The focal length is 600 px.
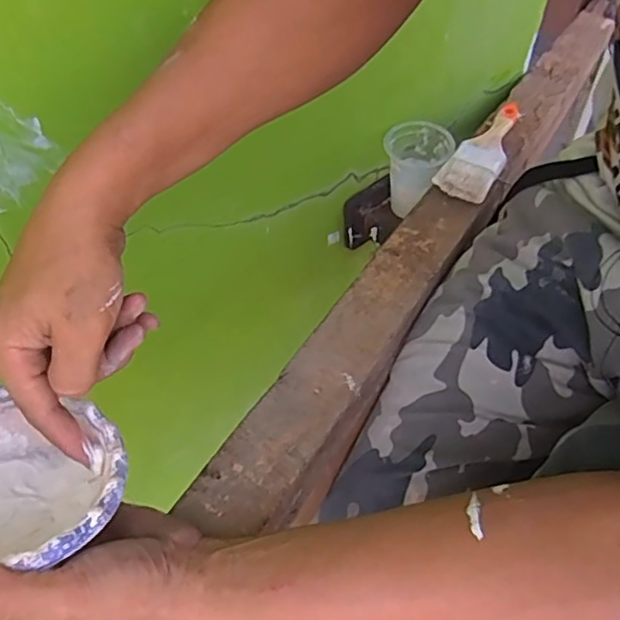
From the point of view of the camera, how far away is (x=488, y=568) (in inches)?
11.55

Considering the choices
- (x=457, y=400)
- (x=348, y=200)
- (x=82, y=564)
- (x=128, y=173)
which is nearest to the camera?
(x=82, y=564)

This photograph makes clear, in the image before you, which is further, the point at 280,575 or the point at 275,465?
the point at 275,465

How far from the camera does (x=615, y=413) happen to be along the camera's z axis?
40.3cm

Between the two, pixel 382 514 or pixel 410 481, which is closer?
pixel 382 514

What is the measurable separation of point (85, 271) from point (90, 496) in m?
0.139

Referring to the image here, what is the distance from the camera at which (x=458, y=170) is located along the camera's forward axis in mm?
586

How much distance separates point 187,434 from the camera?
80.4 centimetres

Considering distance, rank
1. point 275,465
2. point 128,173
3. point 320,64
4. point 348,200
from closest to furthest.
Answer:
point 128,173, point 320,64, point 275,465, point 348,200

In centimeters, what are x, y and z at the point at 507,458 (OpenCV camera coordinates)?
(14.7, 11.0, 44.9)

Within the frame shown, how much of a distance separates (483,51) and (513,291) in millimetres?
345

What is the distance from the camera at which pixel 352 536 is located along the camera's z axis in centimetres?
32.1

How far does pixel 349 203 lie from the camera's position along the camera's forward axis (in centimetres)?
69.1

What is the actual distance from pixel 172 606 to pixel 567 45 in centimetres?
81.0

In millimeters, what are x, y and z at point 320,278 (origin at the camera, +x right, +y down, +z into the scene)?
(14, -40, 762)

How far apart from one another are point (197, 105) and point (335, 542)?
24.8 centimetres

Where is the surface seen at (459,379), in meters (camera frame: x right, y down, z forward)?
(0.114, 0.053, 0.459)

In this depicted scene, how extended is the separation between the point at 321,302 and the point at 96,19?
1.590ft

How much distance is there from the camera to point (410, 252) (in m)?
0.542

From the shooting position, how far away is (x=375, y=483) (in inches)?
17.61

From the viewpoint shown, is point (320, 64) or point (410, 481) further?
point (410, 481)

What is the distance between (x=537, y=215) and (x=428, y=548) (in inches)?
11.95

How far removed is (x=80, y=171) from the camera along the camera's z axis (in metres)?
0.315
